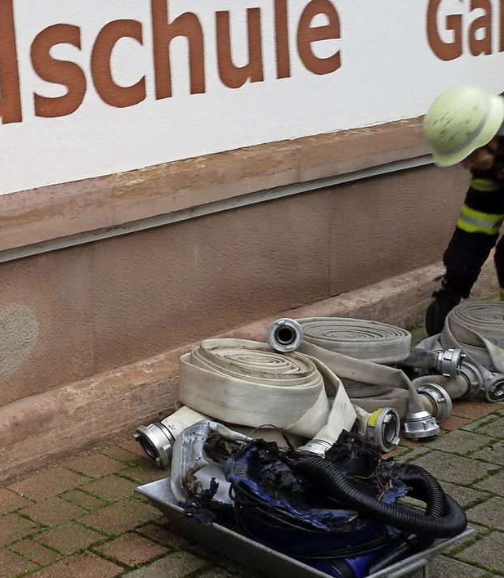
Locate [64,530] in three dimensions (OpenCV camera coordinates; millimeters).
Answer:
(-683, 883, 3735)

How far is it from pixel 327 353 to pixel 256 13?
1.66m

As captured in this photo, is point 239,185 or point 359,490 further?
point 239,185

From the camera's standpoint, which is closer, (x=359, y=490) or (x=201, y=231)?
(x=359, y=490)

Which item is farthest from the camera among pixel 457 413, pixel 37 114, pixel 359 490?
pixel 457 413

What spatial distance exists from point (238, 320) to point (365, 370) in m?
0.81

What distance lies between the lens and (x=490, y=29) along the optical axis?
640 centimetres

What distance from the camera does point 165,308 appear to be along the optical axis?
4.82 meters

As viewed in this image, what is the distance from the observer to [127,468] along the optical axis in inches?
169

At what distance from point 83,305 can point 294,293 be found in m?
1.38

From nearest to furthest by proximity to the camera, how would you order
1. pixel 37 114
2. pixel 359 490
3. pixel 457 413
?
pixel 359 490, pixel 37 114, pixel 457 413

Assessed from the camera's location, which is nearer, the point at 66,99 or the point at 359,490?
the point at 359,490

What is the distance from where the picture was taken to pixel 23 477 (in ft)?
13.9

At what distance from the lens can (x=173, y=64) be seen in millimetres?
4599

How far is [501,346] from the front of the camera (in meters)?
5.23

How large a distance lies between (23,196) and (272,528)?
5.75ft

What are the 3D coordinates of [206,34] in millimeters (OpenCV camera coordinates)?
(-210, -1167, 4705)

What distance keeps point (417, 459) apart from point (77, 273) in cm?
166

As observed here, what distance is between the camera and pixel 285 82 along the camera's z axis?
5166 millimetres

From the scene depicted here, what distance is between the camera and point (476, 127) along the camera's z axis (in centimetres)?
500

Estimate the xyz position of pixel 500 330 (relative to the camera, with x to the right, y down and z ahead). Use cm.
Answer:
(126, 21, 521)

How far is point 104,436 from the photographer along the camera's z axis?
14.8 feet

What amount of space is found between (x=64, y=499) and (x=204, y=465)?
75 centimetres
